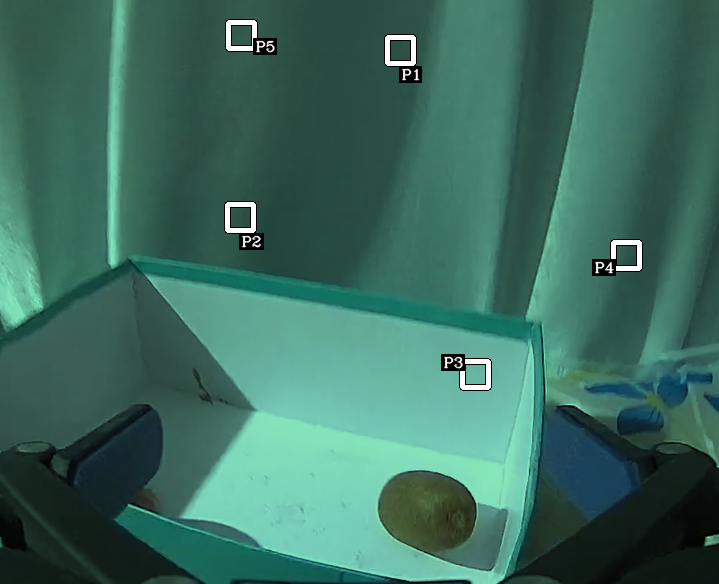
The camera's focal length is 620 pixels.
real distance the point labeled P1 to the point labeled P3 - 23.1 cm.
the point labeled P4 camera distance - 46.6 cm.
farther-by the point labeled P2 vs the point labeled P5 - 6.8 cm.
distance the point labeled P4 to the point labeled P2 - 30.8 cm.
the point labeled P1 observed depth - 41.7 cm.
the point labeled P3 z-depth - 37.5 cm.
